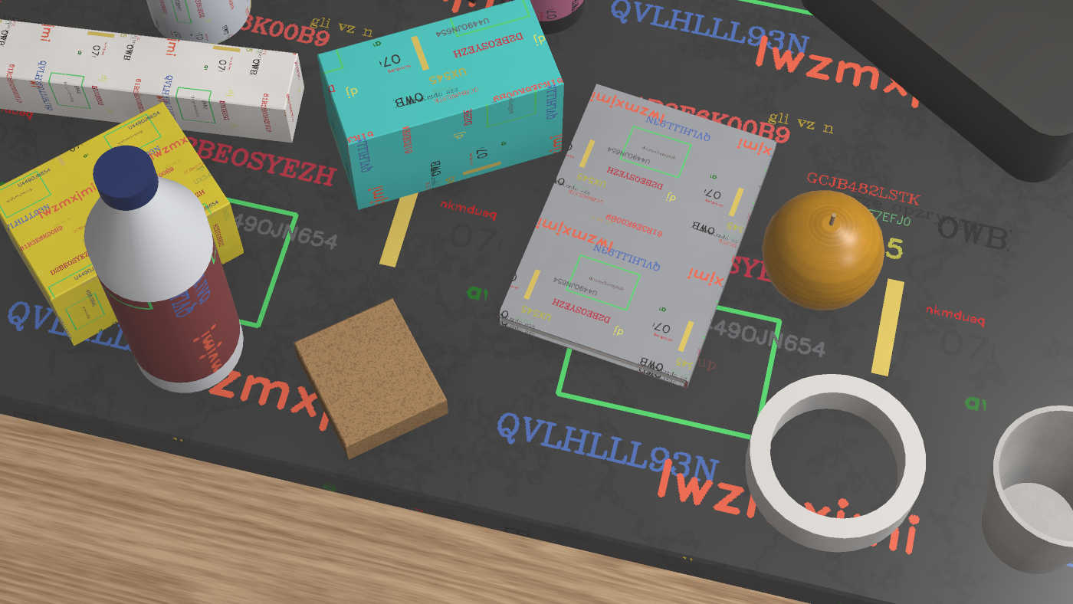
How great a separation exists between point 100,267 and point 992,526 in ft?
1.64

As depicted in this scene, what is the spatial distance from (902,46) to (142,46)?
1.536 feet

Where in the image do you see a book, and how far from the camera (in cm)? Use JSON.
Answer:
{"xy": [638, 235], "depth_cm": 112.3}

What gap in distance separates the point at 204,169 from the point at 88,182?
67 mm

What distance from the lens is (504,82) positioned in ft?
3.58

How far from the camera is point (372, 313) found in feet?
3.57

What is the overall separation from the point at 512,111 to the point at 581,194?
0.236ft

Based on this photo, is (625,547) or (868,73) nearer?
(625,547)

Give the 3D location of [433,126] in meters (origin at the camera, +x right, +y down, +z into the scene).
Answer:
(-0.060, -0.102, 1.085)

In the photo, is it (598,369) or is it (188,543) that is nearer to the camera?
(598,369)

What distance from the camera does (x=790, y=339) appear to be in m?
1.10

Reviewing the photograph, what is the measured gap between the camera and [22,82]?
3.735 ft

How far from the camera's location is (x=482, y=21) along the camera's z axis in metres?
1.11

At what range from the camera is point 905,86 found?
3.873 ft

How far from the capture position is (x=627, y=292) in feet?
3.63

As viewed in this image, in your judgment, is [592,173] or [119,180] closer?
[119,180]

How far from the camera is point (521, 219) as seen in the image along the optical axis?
1140 millimetres

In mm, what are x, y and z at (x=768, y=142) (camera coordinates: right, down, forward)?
(143, -99, 1152)
